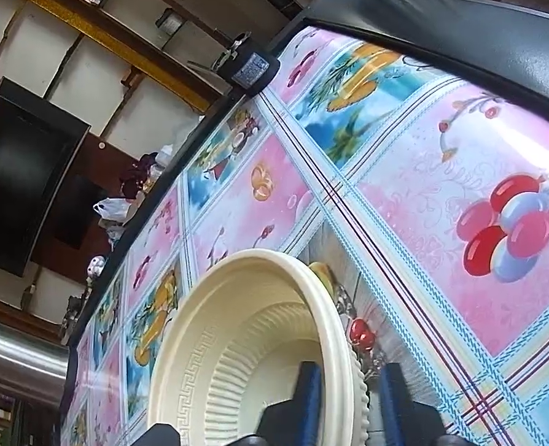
distance from camera to point (268, 208)	27.7 centimeters
camera-to-point (86, 358) distance	54.2 centimeters
camera-to-point (114, 143) distance	227.6 centimeters
point (328, 379) depth (from camera)	10.1 centimeters
point (502, 17) distance from point (328, 379)	23.5 centimeters
point (410, 176) z-depth	17.7 centimeters
point (502, 17) z-depth	18.3 centimeters
depth to point (200, 11)	189.2 centimeters
